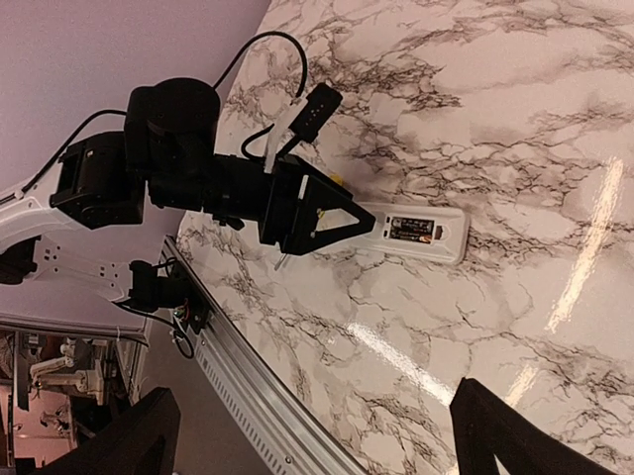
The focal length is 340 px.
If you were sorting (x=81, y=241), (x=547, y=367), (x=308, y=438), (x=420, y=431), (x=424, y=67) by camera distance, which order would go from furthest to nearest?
(x=81, y=241), (x=308, y=438), (x=424, y=67), (x=420, y=431), (x=547, y=367)

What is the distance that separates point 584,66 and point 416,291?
0.27m

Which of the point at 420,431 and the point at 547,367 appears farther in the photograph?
the point at 420,431

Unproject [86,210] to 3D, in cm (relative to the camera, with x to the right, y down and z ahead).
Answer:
(-19.5, -2.2, 25.5)

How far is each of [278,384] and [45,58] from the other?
29.80 inches

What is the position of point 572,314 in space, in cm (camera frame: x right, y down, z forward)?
(20.1, 6.0, 20.3)

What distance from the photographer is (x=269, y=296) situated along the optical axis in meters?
0.47

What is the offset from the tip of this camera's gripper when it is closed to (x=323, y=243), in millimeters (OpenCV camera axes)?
(10, -43, 205)

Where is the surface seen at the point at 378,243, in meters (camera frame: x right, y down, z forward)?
(0.068, 0.009, 0.331)

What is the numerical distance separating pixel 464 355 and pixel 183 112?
29.5 cm

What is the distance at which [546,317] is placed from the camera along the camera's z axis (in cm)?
21.8

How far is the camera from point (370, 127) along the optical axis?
1.267 feet

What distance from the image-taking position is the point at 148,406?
7.5cm

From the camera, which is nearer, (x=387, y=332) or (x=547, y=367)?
(x=547, y=367)

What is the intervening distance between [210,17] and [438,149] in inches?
25.98

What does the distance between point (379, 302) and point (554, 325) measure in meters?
0.17

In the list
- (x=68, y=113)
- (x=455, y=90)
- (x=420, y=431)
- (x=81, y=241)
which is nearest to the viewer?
(x=420, y=431)

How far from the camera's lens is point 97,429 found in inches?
105.68

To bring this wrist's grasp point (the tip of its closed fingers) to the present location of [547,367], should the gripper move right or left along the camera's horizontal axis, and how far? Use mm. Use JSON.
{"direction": "right", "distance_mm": 183}

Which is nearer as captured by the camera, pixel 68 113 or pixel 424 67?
pixel 424 67

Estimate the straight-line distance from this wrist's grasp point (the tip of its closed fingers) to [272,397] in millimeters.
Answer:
379

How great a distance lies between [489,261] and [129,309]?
587 mm

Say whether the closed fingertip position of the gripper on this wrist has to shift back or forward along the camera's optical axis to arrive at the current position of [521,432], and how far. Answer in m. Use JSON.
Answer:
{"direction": "back", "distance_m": 0.034}

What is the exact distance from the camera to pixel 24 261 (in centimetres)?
34.5

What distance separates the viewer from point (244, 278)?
0.52m

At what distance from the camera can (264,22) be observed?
0.66m

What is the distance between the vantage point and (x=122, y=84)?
613 mm
